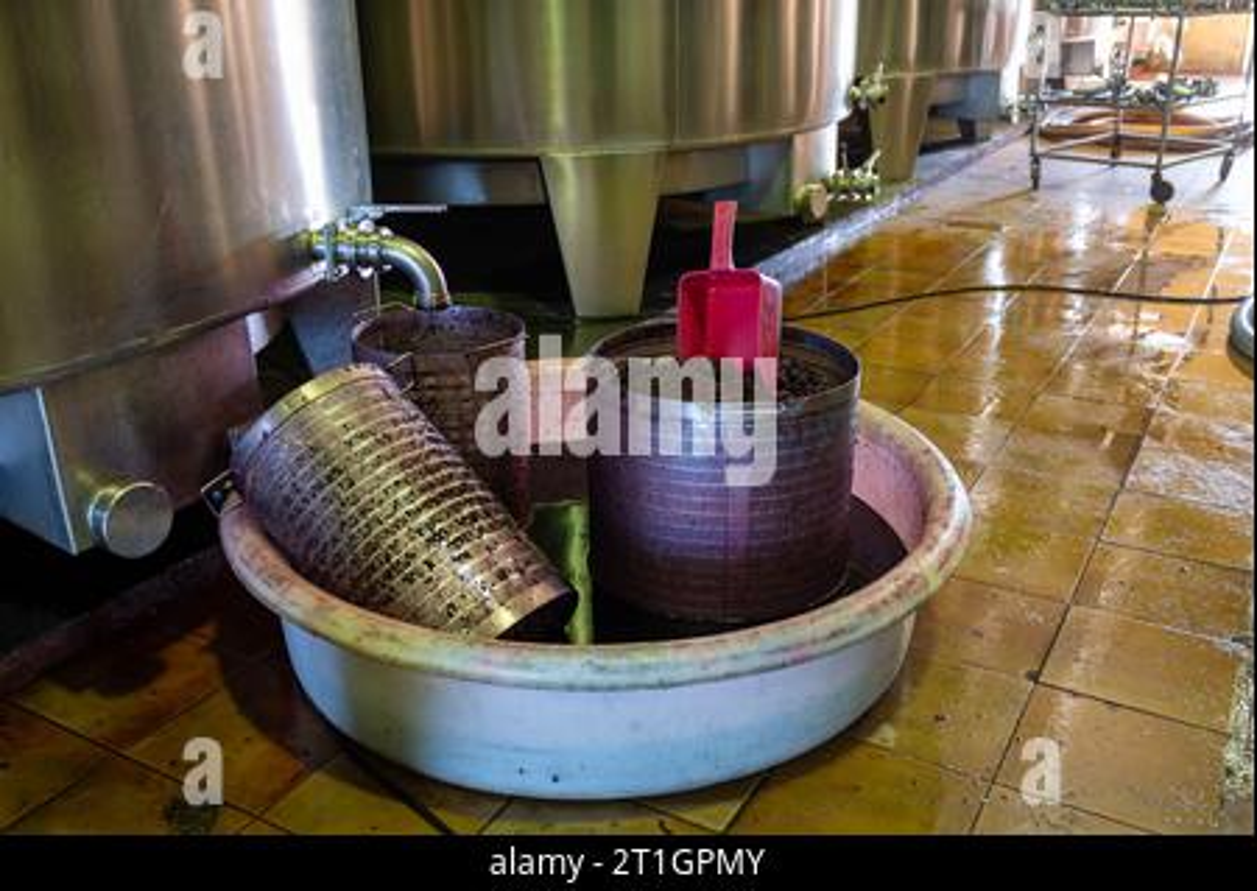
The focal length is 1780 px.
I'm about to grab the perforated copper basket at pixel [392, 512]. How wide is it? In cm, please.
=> Approx. 28.1 centimeters.
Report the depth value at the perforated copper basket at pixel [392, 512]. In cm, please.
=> Approx. 265.2 centimeters.
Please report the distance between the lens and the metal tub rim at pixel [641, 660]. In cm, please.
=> Approx. 239.4 centimeters.
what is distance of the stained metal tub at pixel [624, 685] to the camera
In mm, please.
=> Approx. 2395 millimeters.
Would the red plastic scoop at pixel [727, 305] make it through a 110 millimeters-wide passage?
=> No.
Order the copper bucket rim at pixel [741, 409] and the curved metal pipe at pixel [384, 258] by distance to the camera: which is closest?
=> The copper bucket rim.
